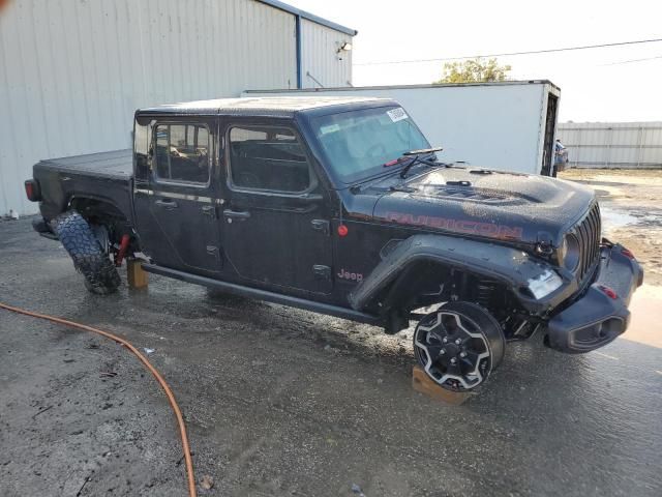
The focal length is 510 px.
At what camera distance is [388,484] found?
258cm

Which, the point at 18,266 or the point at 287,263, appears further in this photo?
the point at 18,266

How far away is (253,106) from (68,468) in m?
2.60

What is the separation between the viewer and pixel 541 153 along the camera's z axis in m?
9.45

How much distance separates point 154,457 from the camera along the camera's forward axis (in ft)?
9.13

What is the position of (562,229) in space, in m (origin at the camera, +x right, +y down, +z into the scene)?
(1.26, -0.10, 2.81)

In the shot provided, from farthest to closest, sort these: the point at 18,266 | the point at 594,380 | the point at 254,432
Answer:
the point at 18,266
the point at 594,380
the point at 254,432

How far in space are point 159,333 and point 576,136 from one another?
23555 millimetres

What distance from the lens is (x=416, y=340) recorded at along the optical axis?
10.5 ft

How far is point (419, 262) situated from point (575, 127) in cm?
2357

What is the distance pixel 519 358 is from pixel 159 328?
119 inches

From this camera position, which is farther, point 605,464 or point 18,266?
point 18,266

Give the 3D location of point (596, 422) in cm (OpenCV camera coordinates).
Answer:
(159, 104, 308)

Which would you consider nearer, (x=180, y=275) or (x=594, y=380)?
(x=594, y=380)

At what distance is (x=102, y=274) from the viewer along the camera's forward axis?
199 inches

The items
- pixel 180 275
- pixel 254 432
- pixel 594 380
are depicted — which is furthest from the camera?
pixel 180 275

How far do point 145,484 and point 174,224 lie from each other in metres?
2.26

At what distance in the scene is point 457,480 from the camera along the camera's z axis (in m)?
2.60

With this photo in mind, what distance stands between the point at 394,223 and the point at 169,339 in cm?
227

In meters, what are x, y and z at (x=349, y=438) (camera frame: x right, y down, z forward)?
(0.10, 1.09, 2.95)

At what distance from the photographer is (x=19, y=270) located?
20.2 feet

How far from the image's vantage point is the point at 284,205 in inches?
142

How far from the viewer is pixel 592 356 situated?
3.96 meters
